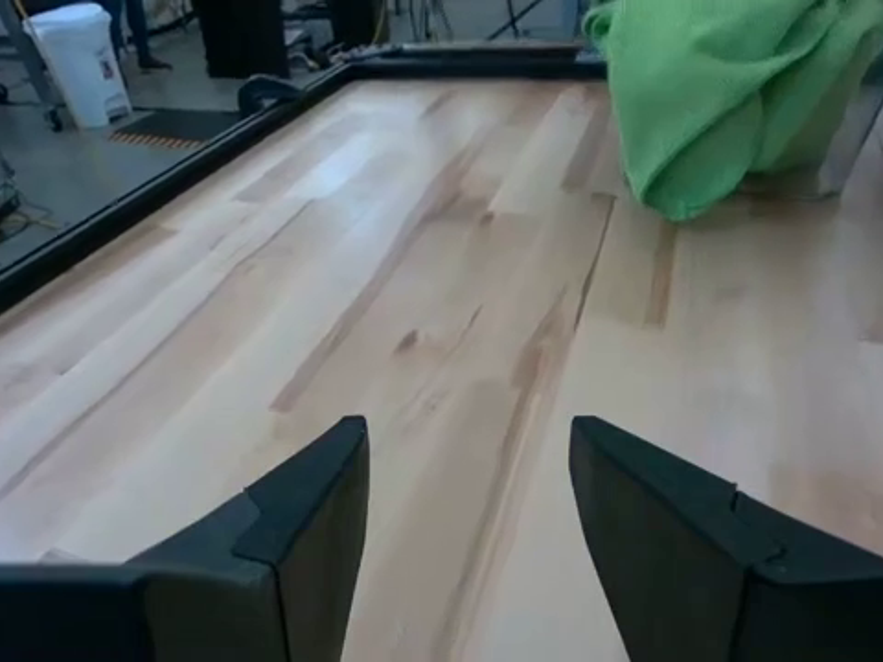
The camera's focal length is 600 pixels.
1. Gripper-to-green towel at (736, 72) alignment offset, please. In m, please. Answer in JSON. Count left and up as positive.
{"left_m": -0.16, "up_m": 0.08}
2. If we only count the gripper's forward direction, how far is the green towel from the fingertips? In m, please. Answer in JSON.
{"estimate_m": 0.25}
